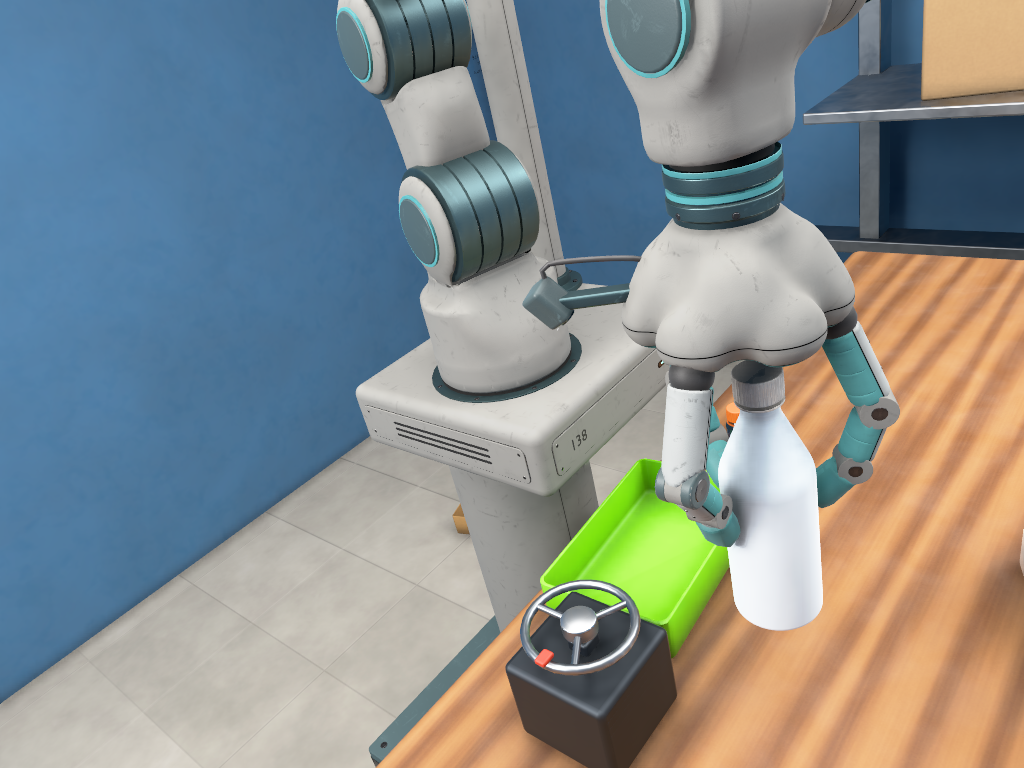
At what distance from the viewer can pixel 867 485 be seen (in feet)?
2.847

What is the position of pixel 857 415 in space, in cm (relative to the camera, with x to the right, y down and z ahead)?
(19.9, 1.8, 45.6)

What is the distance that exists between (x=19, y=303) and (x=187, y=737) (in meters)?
1.043

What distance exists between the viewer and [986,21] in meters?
1.449

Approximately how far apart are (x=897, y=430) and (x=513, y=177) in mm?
549

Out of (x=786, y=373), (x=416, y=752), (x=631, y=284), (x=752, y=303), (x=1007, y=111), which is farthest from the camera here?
(x=1007, y=111)

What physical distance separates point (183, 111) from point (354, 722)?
153.5cm

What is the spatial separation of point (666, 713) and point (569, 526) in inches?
11.66

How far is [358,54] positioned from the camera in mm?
735

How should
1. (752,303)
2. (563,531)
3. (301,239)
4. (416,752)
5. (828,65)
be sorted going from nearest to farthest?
1. (752,303)
2. (416,752)
3. (563,531)
4. (828,65)
5. (301,239)

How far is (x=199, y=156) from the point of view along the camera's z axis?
207.1cm

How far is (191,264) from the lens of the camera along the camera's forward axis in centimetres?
210.3

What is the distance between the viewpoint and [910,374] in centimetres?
103.3

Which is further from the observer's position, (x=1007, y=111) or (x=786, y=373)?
(x=1007, y=111)

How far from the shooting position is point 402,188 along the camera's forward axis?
2.591ft

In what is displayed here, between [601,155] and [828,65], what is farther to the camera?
[601,155]

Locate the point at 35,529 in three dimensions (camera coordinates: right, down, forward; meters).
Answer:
(-1.154, 0.352, 1.918)

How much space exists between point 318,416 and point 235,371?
33.1 cm

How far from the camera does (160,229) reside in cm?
202.6

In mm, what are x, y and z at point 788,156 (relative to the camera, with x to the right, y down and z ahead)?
(782, -643, 2240)

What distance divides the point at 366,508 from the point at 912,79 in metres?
1.752

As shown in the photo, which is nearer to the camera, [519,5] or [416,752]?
[416,752]

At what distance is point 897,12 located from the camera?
189.7 cm
